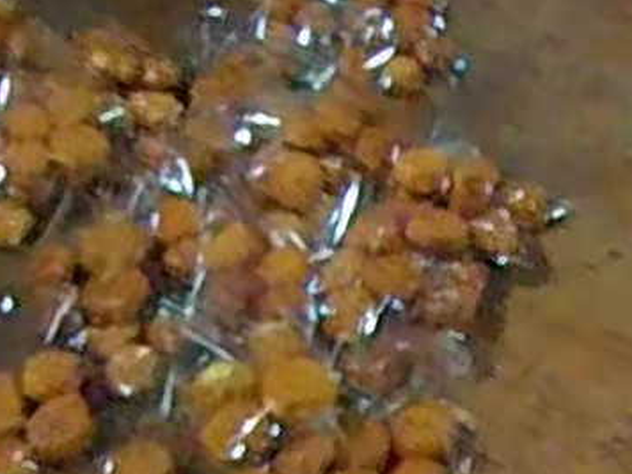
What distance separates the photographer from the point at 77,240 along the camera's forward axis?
3.549 feet

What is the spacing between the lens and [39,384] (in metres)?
0.97

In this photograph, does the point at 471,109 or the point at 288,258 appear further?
the point at 471,109

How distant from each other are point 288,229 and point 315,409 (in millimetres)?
193

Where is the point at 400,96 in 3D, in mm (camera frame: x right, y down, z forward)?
(77, -129, 1134)

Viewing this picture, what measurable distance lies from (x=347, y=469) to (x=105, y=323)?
0.820ft

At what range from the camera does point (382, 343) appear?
3.057ft

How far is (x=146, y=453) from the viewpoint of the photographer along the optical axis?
0.90 m

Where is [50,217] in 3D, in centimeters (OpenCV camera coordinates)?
(-22.8, -1.9, 113.8)

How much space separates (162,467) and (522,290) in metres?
0.32

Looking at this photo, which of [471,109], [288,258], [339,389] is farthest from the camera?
[471,109]

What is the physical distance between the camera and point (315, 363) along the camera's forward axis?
921 millimetres

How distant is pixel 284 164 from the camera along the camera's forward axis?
107.1 centimetres

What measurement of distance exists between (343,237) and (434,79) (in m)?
0.29

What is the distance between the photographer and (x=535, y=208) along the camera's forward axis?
1.04 metres

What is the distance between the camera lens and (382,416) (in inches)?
35.71

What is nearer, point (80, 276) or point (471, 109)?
point (80, 276)

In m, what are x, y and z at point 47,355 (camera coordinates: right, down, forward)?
(-0.199, 0.088, 0.990)

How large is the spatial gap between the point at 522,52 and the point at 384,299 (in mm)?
441

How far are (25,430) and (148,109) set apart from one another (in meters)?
0.35

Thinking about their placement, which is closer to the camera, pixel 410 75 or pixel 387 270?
pixel 387 270

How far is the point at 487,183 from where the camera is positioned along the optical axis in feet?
3.40

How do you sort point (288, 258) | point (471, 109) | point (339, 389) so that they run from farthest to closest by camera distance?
point (471, 109), point (288, 258), point (339, 389)
